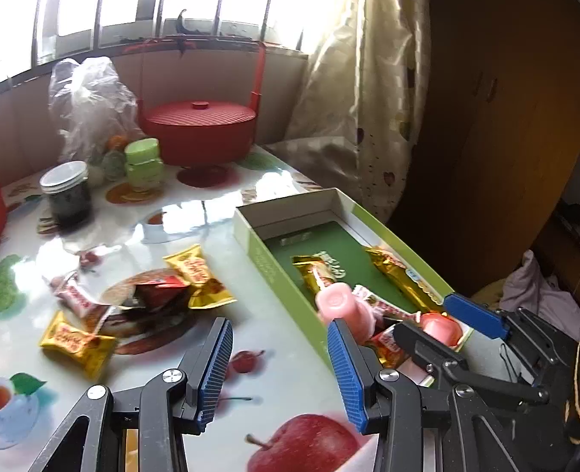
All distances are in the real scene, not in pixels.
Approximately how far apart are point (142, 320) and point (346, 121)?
708 millimetres

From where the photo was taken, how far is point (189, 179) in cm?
37.4

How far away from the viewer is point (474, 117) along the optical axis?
2.166 ft

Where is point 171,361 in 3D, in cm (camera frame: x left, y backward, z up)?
(8.9, -16.7, -9.3)

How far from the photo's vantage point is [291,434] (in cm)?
14.4

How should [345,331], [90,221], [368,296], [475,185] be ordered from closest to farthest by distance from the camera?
[345,331], [368,296], [90,221], [475,185]

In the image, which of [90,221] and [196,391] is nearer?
[196,391]

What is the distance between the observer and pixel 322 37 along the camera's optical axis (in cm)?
62.1

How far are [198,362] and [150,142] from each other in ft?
1.108

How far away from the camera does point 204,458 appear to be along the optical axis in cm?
11.9

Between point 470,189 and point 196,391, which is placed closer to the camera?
point 196,391

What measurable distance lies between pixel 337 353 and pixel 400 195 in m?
0.696

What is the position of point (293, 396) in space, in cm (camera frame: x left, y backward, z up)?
(-0.4, -16.8, -11.7)

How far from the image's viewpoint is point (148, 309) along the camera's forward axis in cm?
18.9

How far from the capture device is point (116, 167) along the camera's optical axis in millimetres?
341

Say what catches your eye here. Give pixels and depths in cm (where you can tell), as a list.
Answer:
- tall handle (258, 77): 45.7 cm
- clear plastic bag (87, 99)
- pale green jar (145, 163): 31.2 cm
- desk (305, 382): 17.8 cm
- white lid (64, 175): 23.4 cm

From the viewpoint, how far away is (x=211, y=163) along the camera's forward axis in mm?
421

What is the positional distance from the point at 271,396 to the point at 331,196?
0.260m
